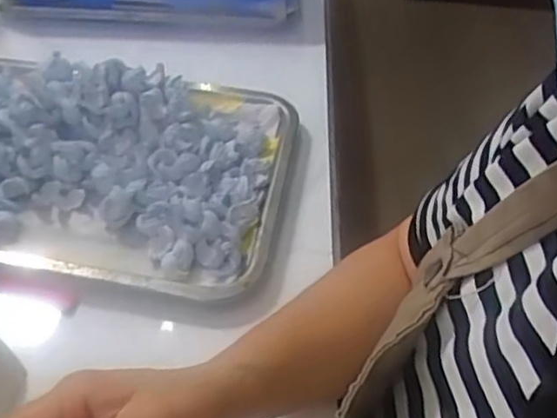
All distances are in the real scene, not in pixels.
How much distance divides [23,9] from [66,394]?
0.573 metres

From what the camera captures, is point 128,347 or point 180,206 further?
point 180,206

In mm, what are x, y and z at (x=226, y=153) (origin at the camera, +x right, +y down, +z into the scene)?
(-45, -48, 571)

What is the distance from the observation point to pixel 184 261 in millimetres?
491

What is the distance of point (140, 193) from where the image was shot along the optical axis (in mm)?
529

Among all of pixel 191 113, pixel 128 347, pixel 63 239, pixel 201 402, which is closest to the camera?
pixel 201 402

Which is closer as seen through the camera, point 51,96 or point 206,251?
point 206,251

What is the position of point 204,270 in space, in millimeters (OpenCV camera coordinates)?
(-56, 46, 491)

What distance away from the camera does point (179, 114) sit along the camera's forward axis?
58.4 cm

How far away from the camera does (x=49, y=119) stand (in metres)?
0.556

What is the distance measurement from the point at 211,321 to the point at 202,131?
7.57 inches

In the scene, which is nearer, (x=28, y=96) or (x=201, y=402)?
(x=201, y=402)

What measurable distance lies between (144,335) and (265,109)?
0.269m

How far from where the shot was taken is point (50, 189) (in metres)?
0.533

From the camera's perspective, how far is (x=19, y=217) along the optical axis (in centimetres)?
51.7

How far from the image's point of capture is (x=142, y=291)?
0.461 meters

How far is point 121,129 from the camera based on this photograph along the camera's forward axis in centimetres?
56.6

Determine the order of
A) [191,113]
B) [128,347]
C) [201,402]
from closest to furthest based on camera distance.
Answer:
[201,402]
[128,347]
[191,113]

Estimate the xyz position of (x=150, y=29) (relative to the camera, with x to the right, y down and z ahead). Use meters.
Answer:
(-0.145, -0.203, 0.750)

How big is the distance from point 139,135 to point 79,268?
145 mm

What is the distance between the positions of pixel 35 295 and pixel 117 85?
0.677 ft

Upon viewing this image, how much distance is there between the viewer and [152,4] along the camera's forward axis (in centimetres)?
74.8

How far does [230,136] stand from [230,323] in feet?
0.667
